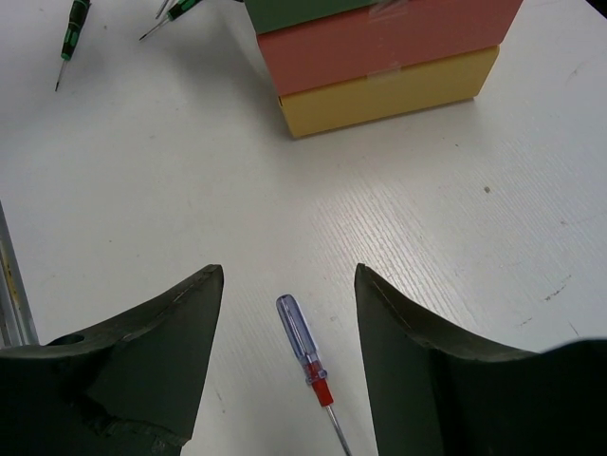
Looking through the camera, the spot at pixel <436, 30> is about 28.7 centimetres away.
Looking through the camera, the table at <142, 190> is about 42.3 centimetres away.
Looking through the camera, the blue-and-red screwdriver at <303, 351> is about 33.9 centimetres away.
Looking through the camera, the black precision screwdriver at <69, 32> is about 49.4 centimetres away.
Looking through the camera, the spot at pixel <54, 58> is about 50.2 centimetres away.
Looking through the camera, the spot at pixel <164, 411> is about 9.0 centimetres away.
